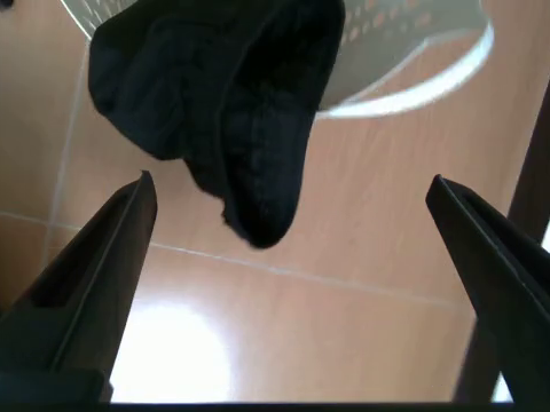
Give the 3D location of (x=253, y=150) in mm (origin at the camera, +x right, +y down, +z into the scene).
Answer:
(-17, -45, 307)

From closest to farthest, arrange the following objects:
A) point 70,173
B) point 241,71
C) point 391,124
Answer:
1. point 241,71
2. point 70,173
3. point 391,124

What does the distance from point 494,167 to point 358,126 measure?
30.1 cm

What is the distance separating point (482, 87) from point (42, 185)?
821 millimetres

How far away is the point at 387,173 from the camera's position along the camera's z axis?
717mm

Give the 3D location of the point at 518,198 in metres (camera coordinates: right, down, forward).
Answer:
(0.490, -0.015, 0.763)

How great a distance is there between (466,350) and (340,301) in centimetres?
30.3

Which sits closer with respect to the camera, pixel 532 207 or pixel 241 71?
pixel 241 71

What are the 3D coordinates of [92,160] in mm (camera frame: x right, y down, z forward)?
(-304, -75, 622)

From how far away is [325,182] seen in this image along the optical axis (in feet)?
2.291

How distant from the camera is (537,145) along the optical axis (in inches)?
29.41

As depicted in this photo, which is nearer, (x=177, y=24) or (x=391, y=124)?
(x=177, y=24)

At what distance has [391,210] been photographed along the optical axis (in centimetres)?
72.7

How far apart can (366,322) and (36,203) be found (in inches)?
24.89

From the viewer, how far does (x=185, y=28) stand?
29.8 centimetres

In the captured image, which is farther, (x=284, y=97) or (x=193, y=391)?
(x=193, y=391)

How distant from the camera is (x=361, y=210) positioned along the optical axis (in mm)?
716

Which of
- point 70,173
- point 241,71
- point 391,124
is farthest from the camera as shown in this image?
point 391,124

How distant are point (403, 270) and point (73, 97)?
67.1 cm

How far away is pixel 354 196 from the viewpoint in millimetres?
711

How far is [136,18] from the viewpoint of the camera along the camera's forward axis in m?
0.312

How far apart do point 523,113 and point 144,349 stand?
856 mm

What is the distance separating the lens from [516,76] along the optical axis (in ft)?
2.446
